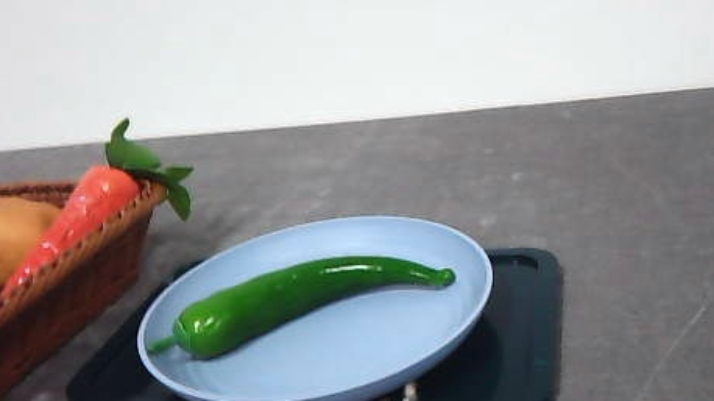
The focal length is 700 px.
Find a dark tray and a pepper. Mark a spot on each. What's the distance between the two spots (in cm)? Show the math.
Dark tray: pixel (518, 348), depth ≈ 36.8 cm
Pepper: pixel (306, 297), depth ≈ 41.6 cm
Difference in the image plane ≈ 12.0 cm
Depth difference = 41.6 - 36.8 = 4.8 cm
Straight-line distance = sqrt(difference in the image plane^2 + depth difference^2) = sqrt(12.0^2 + 4.8^2) = 12.9 cm
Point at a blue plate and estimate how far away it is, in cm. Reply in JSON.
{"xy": [356, 365], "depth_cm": 37.3}
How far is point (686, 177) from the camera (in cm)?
52.1
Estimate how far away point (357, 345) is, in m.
0.389
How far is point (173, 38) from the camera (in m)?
0.760
